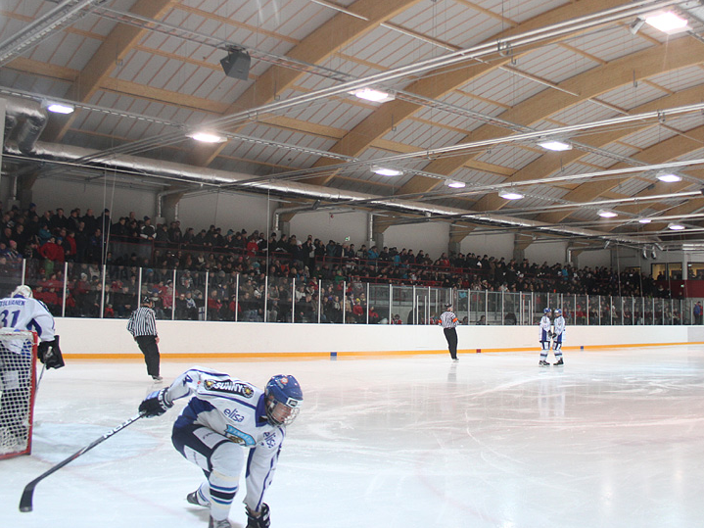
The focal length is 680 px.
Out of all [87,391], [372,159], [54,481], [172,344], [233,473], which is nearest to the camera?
[233,473]

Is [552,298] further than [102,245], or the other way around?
[552,298]

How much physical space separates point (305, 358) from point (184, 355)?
3.13 meters

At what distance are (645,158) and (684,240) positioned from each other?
13008 millimetres

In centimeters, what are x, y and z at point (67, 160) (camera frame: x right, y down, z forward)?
(-707, -258, 1714)

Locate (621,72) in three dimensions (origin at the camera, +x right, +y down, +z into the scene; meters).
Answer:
(7.15, -5.07, 17.75)

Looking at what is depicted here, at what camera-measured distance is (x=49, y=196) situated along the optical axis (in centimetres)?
1979

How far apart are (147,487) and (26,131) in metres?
13.3

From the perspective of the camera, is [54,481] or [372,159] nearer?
[54,481]

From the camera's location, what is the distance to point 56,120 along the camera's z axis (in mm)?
17326

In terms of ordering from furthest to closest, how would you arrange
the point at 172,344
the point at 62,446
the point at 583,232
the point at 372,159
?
the point at 583,232 → the point at 372,159 → the point at 172,344 → the point at 62,446

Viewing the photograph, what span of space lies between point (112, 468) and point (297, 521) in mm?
1793

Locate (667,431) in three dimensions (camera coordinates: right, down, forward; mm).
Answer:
(3222, 1711, 6876)

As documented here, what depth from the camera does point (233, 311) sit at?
15.8 meters

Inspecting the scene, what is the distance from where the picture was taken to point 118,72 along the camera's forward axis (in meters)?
15.3

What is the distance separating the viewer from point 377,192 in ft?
84.7

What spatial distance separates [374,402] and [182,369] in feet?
17.7

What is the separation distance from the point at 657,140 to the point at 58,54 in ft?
65.2

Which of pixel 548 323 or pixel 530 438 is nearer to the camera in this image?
pixel 530 438

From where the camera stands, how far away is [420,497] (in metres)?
4.27

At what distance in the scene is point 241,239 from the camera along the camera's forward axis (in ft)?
68.4

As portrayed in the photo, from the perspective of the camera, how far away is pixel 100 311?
14.0 meters

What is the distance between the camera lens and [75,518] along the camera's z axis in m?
3.70
